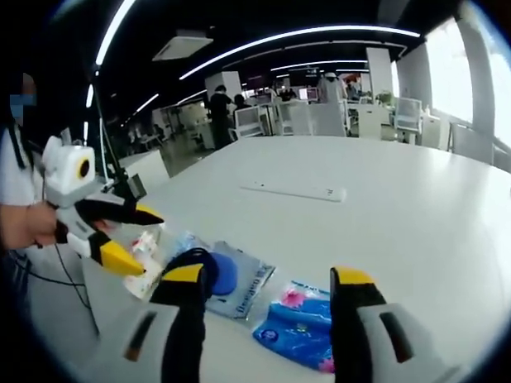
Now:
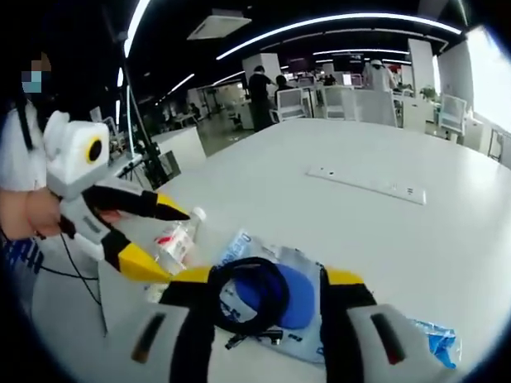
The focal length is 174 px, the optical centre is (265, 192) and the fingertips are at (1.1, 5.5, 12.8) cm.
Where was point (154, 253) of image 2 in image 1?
[130, 251]
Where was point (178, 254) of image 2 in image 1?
[147, 252]
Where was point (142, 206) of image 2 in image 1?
[123, 214]
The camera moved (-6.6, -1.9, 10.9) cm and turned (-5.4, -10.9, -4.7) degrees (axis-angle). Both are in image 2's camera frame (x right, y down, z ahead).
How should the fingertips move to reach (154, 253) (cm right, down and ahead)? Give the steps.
Match in image 1: (130, 251)
Lens distortion: too large to triangulate
Depth by eye: about 22.0 cm
Right of the camera: about -17.5 cm
Down from the camera: about 9.5 cm
From the fingertips = (right, down, depth) - fingertips = (-17.5, 9.5, 22.0) - (1.1, 5.5, 12.8) = (-18.6, 4.0, 9.2) cm
Is that point where the fingertips would close? no
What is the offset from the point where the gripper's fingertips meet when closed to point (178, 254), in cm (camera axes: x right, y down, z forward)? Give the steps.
Match in image 1: (147, 252)
Lens distortion: too large to triangulate
Depth by eye: about 24.7 cm
Right of the camera: about -14.3 cm
Down from the camera: about 10.1 cm
From the fingertips = (right, down, depth) - fingertips = (-14.3, 10.1, 24.7) - (1.1, 5.5, 12.8) = (-15.4, 4.6, 11.9) cm
Is that point where the fingertips would close? no
